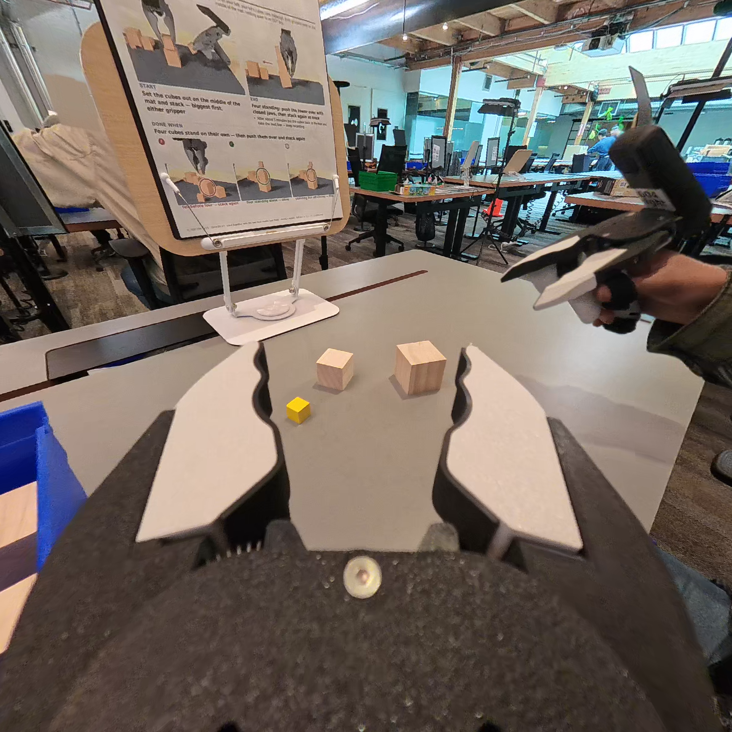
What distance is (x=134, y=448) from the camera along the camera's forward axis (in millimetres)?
75

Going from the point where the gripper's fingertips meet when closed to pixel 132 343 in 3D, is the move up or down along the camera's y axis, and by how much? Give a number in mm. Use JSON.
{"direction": "up", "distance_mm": 27}

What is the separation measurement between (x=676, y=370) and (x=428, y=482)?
1.554 feet

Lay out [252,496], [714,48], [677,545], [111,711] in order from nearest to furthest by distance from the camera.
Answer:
[111,711]
[252,496]
[677,545]
[714,48]

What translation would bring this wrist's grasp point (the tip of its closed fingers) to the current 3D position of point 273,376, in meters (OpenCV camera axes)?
(-0.131, 0.025, 0.297)

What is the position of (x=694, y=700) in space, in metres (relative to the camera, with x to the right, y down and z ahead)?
(0.045, 0.045, 0.042)

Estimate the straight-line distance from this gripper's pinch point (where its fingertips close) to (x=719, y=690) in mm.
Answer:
378

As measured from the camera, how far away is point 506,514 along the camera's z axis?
0.207 ft

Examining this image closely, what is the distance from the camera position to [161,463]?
7.1cm

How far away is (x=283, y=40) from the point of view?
1.399 ft

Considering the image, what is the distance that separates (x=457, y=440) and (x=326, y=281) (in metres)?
0.726

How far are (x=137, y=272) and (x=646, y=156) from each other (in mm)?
1423

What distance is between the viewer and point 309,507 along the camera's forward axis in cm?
28.3

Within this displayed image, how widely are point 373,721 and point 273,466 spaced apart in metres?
0.045

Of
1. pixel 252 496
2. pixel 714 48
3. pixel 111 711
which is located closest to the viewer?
pixel 111 711

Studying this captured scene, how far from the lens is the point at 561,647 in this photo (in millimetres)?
43

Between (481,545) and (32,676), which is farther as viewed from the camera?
(481,545)

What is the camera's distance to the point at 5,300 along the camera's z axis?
2.282 m

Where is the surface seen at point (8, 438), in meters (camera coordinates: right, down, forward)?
(-0.271, 0.055, 0.233)

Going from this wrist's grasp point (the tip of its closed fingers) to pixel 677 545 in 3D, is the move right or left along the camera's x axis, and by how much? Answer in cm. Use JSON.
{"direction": "right", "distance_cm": 99.9}

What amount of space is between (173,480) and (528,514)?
0.076 meters

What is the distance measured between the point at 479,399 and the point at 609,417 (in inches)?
16.16

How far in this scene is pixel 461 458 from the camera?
74 millimetres

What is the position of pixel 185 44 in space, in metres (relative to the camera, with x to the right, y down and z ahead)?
(-0.212, -0.378, 0.361)

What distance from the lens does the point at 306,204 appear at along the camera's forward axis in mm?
518

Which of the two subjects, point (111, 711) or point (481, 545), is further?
point (481, 545)

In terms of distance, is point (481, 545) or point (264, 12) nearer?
point (481, 545)
